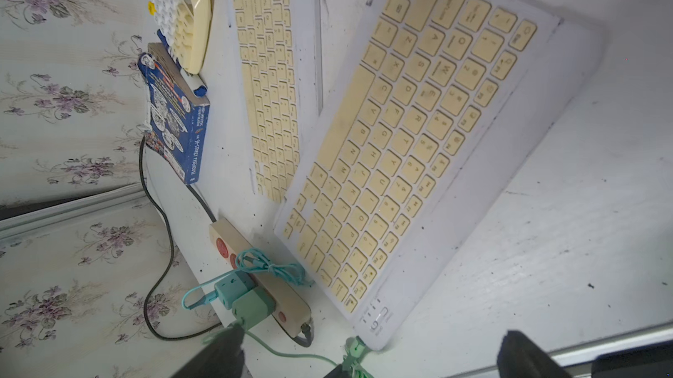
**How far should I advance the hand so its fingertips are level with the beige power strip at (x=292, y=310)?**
Still 23.6 centimetres.

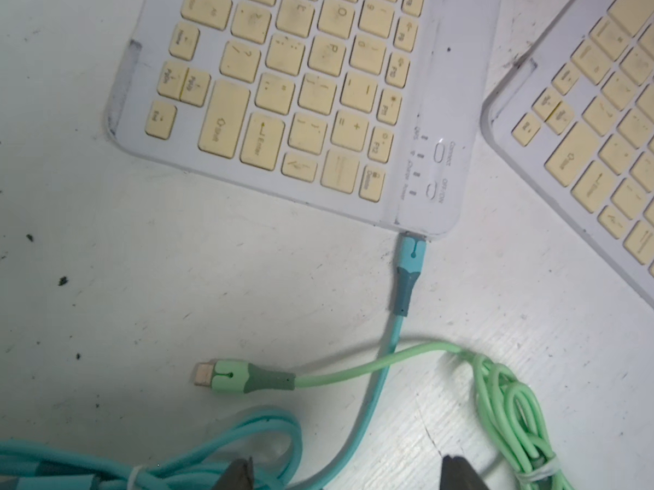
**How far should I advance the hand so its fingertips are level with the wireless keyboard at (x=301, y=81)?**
Still 11.2 centimetres.

